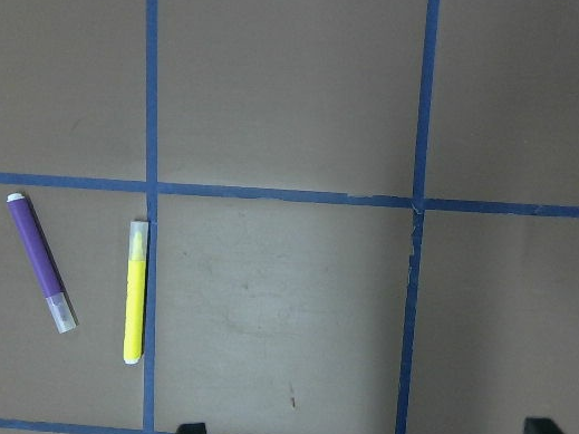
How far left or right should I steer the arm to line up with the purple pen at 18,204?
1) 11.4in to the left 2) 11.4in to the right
1
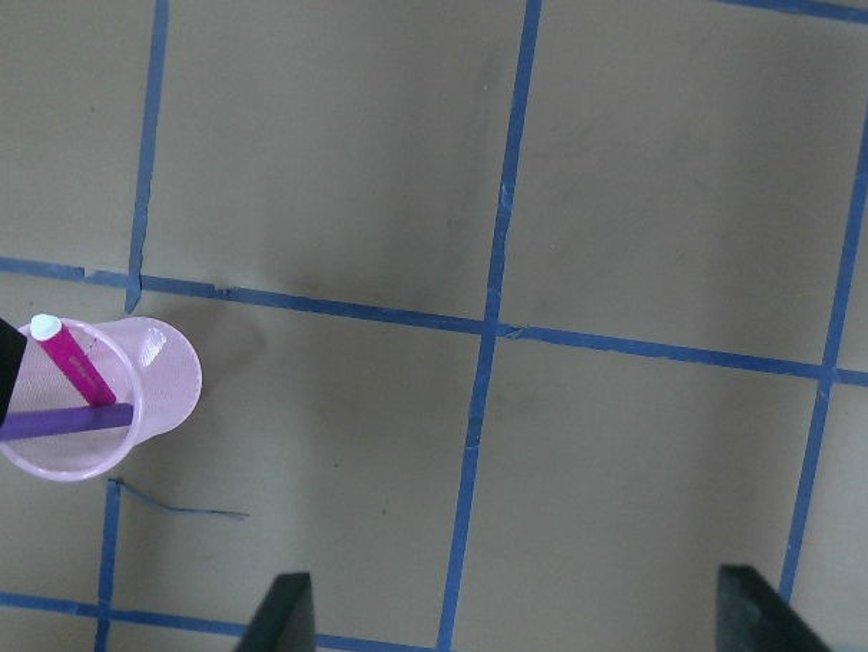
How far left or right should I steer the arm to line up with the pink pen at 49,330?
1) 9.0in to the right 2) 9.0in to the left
2
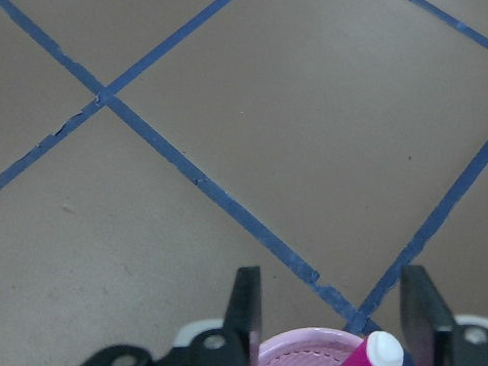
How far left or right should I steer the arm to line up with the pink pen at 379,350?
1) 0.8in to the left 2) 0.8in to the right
2
